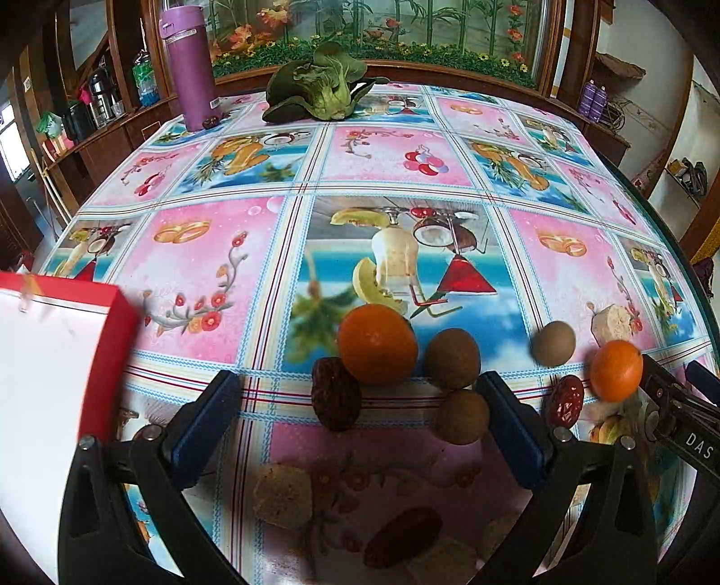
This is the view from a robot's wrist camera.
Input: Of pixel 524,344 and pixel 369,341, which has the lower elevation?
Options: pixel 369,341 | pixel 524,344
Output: pixel 524,344
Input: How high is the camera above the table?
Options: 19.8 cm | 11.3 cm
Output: 11.3 cm
